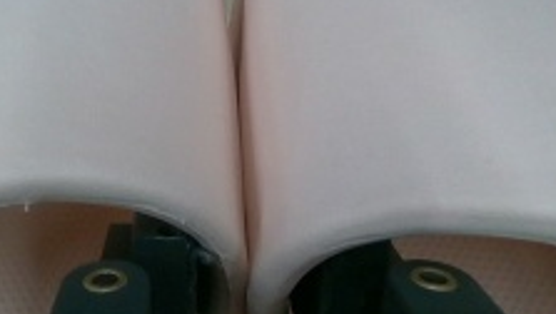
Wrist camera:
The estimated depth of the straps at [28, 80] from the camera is 3 in.
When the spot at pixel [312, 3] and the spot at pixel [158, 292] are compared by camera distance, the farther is the spot at pixel [312, 3].
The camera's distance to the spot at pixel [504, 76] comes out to 4 in.
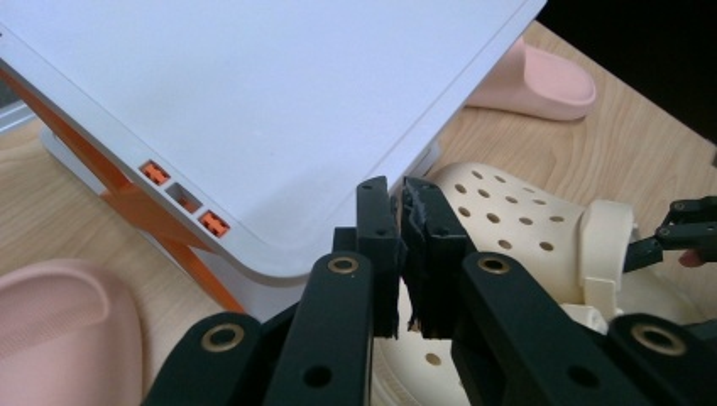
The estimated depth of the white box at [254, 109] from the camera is 6 in.
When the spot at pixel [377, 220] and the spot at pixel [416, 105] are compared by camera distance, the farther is the spot at pixel [416, 105].
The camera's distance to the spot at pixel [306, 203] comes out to 5 in.
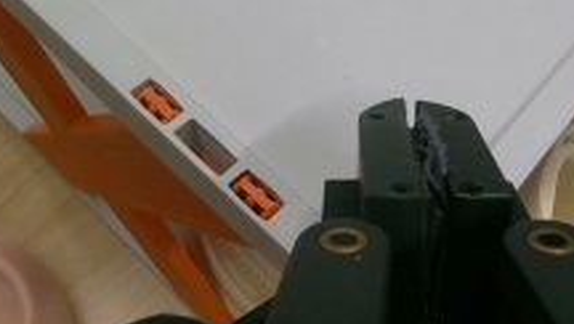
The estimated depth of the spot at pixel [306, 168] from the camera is 4 in.
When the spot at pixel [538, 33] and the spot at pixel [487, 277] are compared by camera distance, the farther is the spot at pixel [538, 33].
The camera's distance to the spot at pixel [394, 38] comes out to 5 in.
